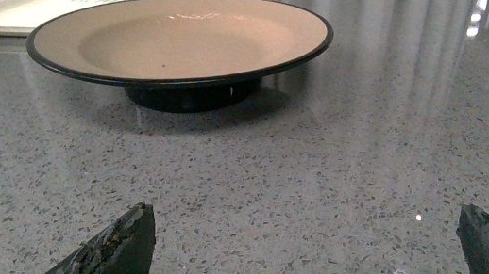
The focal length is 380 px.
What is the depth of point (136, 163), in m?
0.217
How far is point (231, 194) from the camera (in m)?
0.194
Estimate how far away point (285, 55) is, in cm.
27.6
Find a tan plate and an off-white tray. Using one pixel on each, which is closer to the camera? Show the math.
Tan plate: at (170, 41), depth ≈ 34.1 cm
Off-white tray: at (10, 16), depth ≈ 48.8 cm
Comparison: 34.1 < 48.8
Answer: tan plate
